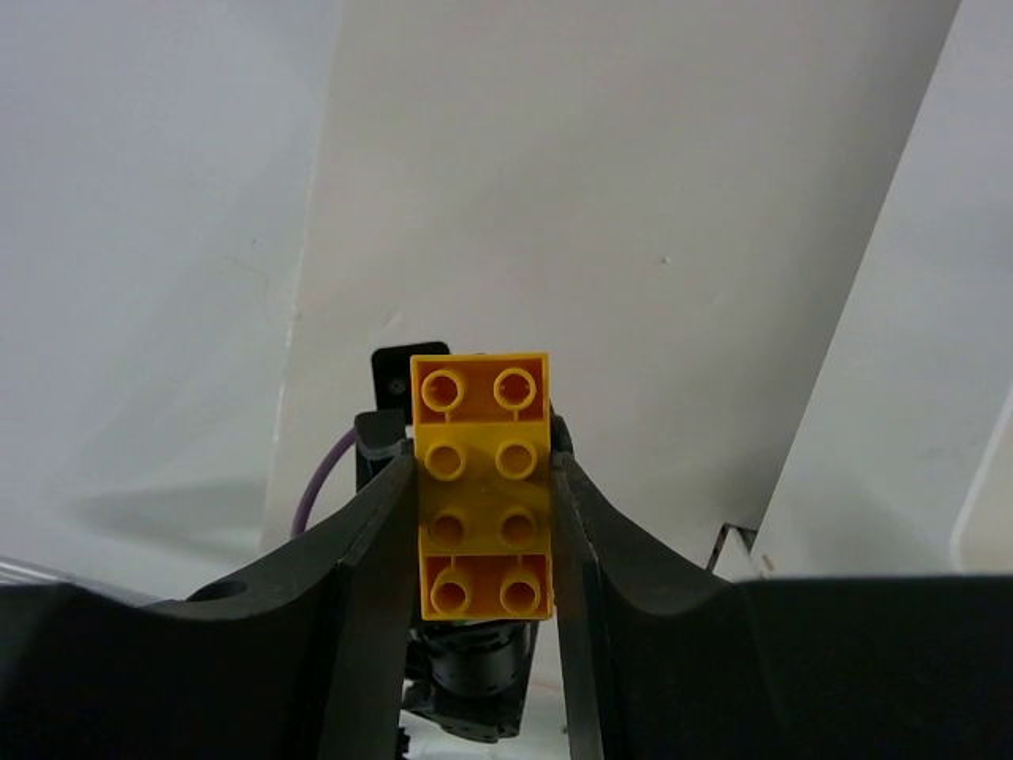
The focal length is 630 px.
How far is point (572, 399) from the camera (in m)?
0.704
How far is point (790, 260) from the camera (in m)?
0.642
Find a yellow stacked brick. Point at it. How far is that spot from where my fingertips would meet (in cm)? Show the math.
Where the fingertips would meet: pixel (487, 465), depth ≈ 14.9 cm
Yellow stacked brick: pixel (483, 483), depth ≈ 13.9 cm
Ahead = object depth - fingertip depth = 13.9 - 14.9 = -1.0 cm
Right of the fingertips ≈ -0.1 cm
Down from the fingertips ≈ 0.3 cm
Total distance = √(ahead² + right² + down²) = √((-1.0)² + (-0.1)² + 0.3²) = 1.0 cm
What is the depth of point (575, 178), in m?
0.635
